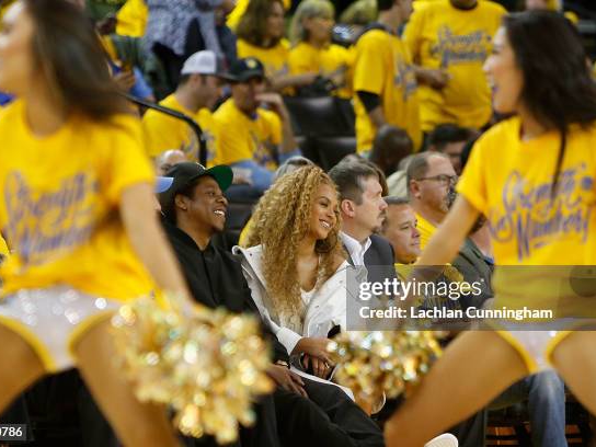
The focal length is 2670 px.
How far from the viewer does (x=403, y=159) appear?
55.9ft

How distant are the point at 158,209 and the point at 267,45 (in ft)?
31.1

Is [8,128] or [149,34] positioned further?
[149,34]

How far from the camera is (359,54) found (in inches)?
785

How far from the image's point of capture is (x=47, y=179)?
7.68 m

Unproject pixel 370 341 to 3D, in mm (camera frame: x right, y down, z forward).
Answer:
(231, 373, 8454)

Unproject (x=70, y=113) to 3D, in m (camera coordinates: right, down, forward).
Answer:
(-0.66, -0.32, 7.74)

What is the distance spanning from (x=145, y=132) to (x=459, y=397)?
8787 mm

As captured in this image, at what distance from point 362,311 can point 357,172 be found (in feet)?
6.83

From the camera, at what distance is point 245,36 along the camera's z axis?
20.6m

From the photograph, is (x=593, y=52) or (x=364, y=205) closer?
(x=364, y=205)

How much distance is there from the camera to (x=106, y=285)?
7642mm

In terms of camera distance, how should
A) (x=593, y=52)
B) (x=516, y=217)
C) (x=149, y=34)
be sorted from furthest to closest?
1. (x=593, y=52)
2. (x=149, y=34)
3. (x=516, y=217)

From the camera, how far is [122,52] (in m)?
18.3

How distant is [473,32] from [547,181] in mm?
12355

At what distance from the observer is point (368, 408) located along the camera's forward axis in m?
11.8

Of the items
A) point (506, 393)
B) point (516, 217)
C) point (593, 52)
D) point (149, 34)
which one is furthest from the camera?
point (593, 52)

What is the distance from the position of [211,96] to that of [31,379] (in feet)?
32.5

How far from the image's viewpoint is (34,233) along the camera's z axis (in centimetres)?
773

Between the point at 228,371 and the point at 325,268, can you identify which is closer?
the point at 228,371

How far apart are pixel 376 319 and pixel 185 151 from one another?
252 inches

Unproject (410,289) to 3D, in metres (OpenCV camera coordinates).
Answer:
(0.39, 0.23, 9.35)

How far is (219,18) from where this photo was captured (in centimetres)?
1887
